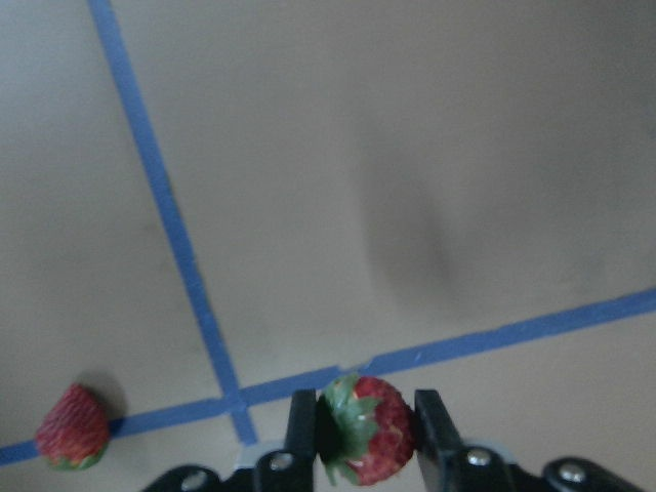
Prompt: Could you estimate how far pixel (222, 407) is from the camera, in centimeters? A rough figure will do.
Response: 23 cm

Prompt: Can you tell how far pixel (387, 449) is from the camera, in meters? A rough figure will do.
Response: 0.13 m

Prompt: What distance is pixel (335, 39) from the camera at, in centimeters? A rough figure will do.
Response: 20 cm

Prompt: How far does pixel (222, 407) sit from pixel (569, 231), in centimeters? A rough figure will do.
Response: 17 cm

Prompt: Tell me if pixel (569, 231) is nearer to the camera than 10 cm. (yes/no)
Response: no

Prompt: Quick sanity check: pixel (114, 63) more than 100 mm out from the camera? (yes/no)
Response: yes

